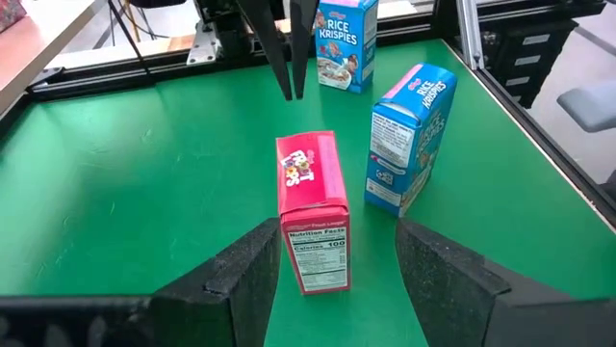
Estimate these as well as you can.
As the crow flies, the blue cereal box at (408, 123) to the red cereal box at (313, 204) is 97 mm.
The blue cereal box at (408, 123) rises 128 mm from the table.
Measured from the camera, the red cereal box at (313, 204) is 179 mm away.
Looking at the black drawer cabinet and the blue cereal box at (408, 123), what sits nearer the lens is the blue cereal box.
